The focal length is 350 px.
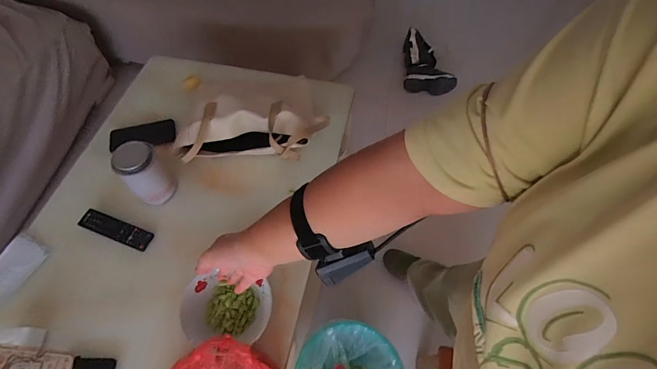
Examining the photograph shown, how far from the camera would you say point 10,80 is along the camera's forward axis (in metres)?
1.218

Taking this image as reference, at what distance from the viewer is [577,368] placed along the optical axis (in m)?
0.188

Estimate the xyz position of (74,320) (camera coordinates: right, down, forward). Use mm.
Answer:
(-502, 269, 692)

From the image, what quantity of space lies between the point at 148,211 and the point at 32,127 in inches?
35.61

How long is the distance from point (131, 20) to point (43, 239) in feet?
3.618

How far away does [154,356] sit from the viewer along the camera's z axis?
66.3 centimetres

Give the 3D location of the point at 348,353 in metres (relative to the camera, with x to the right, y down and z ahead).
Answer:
(0.055, 0.462, 0.953)

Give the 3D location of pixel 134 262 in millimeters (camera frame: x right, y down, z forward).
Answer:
(-416, 166, 750)

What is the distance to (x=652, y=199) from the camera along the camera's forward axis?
0.159 metres

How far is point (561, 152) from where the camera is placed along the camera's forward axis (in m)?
0.221

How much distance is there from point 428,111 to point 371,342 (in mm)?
1166

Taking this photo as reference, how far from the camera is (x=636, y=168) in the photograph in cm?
16.8

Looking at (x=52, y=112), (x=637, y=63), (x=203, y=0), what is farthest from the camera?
(x=203, y=0)

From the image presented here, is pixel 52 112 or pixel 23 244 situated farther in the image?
pixel 52 112

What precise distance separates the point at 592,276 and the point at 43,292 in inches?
36.53

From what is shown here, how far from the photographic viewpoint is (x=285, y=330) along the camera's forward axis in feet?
2.376

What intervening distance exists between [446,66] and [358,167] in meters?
1.761

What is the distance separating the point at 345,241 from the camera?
1.199 ft

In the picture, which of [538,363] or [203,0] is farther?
[203,0]

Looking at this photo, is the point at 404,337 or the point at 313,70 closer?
the point at 404,337

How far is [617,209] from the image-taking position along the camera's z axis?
0.570 feet

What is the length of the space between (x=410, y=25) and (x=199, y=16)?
109.0 cm

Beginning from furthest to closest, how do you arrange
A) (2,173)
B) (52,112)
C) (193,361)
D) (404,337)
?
(52,112) > (2,173) > (404,337) > (193,361)
